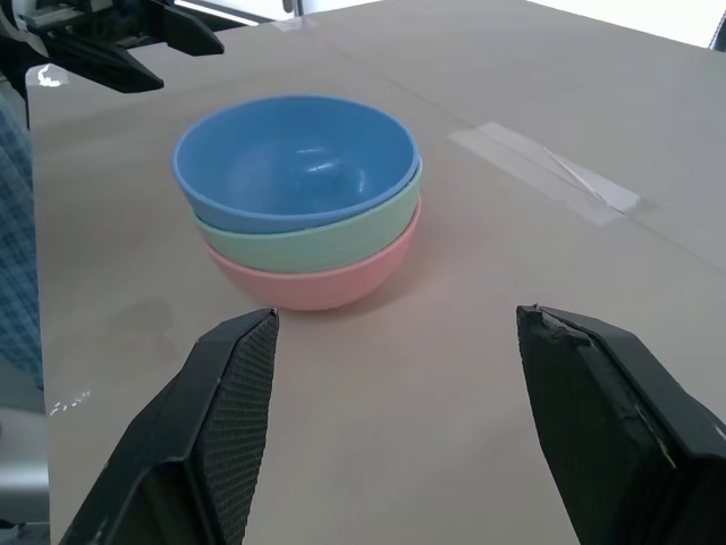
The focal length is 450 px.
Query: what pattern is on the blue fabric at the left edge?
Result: plaid or checkered
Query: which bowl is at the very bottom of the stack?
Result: the pink one
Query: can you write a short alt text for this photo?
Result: a stack of blue, green and pink bowls on a tabletop, with black gripper fingers in the foreground.
Query: If I'm looking through this camera, how far away is the surface at (127, 395)? Measure in centimeters. Answer in JSON.
Result: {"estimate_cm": 23.8}
Query: Tell me how far into the scene the blue bowl located at (284, 153) sits, measured from the camera. Measure in centimeters. Answer in JSON.
Result: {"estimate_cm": 29.8}
